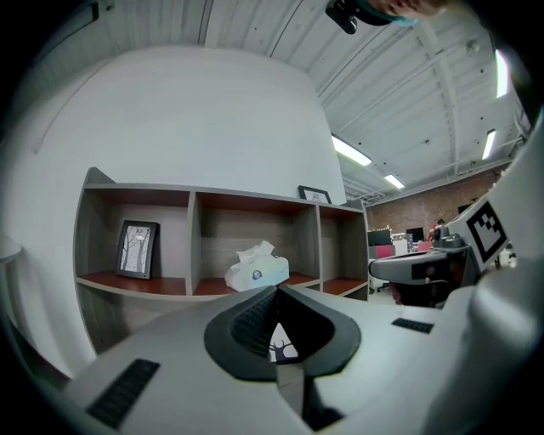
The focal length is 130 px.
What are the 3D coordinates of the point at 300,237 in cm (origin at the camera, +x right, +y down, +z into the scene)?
(8.5, 5.9, 40.3)

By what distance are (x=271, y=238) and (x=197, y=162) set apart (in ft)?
1.140

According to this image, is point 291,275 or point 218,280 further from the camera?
point 291,275

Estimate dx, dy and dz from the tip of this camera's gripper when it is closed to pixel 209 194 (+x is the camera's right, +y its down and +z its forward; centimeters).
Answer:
(-14.6, -10.5, 14.4)

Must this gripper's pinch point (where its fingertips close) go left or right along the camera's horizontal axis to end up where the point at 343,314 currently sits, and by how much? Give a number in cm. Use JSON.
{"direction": "right", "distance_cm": 2.8}

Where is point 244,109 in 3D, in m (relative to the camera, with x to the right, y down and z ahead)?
(-0.135, -0.502, 0.469)

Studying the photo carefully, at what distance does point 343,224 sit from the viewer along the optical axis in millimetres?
522

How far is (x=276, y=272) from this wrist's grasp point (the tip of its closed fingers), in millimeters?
175

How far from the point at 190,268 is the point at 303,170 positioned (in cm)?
52.4

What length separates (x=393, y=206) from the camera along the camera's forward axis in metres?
3.590

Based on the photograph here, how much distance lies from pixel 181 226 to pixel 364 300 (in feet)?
2.247

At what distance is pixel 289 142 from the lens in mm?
530

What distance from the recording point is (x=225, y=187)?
383 millimetres

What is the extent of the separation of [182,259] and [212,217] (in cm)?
15.0

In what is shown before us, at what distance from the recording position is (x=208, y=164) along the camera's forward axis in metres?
0.372

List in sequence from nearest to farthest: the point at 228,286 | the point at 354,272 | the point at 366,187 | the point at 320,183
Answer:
the point at 228,286 → the point at 354,272 → the point at 320,183 → the point at 366,187

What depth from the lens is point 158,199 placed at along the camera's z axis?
0.247 meters

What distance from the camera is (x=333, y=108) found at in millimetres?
1328

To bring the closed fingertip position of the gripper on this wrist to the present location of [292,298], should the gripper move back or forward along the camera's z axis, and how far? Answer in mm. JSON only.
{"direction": "back", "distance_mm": 26}

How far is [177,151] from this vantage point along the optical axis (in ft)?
1.095

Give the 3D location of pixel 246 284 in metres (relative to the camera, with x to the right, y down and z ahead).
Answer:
(-0.051, 0.122, 0.220)

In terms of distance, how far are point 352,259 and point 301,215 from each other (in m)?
0.303

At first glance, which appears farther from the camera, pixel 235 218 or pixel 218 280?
pixel 235 218

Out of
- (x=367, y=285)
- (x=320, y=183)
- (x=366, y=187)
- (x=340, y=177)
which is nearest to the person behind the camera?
(x=367, y=285)

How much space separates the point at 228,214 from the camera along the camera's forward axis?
14.77 inches

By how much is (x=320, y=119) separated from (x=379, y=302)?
9.239ft
